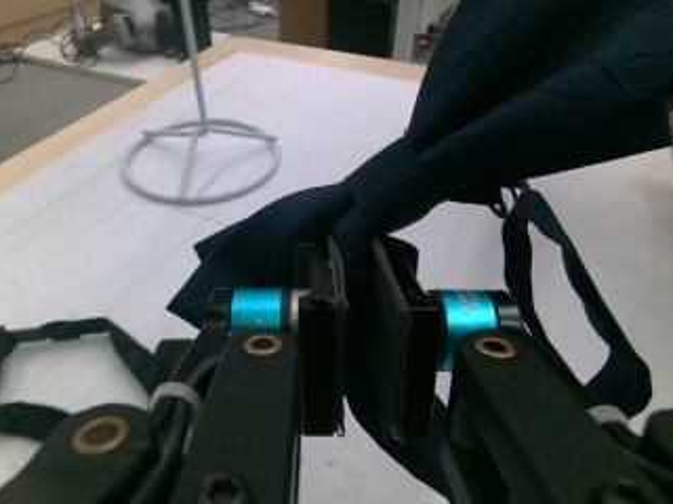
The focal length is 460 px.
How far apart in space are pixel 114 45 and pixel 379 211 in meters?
2.48

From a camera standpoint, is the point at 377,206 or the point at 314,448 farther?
the point at 314,448

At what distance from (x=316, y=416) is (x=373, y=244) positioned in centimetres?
3.5

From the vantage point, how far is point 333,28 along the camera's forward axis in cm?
209.2

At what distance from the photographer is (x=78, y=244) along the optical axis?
0.31 m

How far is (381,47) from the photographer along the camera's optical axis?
2104 mm

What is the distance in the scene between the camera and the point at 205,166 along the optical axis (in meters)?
0.39

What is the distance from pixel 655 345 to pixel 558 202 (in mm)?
138

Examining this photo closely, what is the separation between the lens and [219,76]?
0.53m

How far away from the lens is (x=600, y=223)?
361 mm

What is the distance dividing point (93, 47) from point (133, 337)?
236.3 cm

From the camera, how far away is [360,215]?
0.09 meters

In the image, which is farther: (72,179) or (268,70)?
(268,70)

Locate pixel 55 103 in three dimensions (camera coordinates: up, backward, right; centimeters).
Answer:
(62.5, -183.9, -118.3)

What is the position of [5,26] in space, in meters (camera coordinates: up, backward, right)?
(1.174, -2.241, -1.717)

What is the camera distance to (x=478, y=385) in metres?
0.06

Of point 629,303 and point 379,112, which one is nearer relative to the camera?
point 629,303

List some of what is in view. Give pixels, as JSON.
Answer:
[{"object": "navy bow tie", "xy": [535, 116]}]
